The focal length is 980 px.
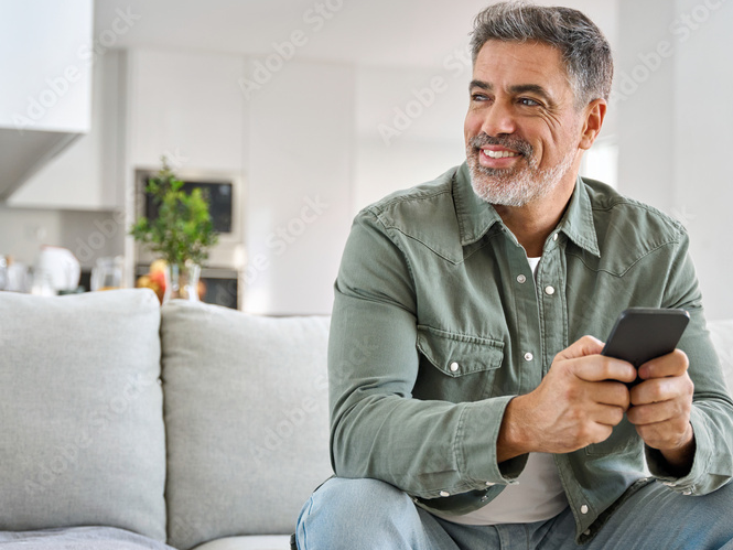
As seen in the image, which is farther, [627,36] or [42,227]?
[42,227]

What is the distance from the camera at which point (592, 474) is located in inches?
56.6

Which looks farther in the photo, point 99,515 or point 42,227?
point 42,227

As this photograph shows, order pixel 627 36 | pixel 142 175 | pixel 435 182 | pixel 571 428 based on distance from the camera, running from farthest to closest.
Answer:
pixel 142 175 > pixel 627 36 > pixel 435 182 > pixel 571 428

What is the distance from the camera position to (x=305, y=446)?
196cm

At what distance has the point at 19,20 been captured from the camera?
3.44 meters

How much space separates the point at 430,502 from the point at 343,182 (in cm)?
581

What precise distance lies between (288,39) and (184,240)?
3.89 m

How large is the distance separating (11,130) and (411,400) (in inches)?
109

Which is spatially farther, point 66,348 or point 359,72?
point 359,72

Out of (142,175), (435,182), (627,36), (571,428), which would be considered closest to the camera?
(571,428)

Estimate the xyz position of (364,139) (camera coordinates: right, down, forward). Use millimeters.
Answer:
(-17, -1019, 7322)

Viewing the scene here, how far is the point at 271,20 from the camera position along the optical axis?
5916mm

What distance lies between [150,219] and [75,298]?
4.75 m

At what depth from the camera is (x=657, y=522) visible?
138 cm

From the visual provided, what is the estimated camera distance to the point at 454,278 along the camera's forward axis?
1474 mm

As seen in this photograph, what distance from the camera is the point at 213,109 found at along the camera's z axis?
677 centimetres

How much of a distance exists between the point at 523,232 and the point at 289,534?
0.77 meters

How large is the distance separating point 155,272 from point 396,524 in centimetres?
185

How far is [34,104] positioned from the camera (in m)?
3.44

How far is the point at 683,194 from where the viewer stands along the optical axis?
4452mm

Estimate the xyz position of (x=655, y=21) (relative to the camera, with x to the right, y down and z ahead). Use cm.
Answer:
(139, -122, 469)

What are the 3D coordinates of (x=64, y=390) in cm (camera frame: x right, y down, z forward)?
(-57, 22, 185)
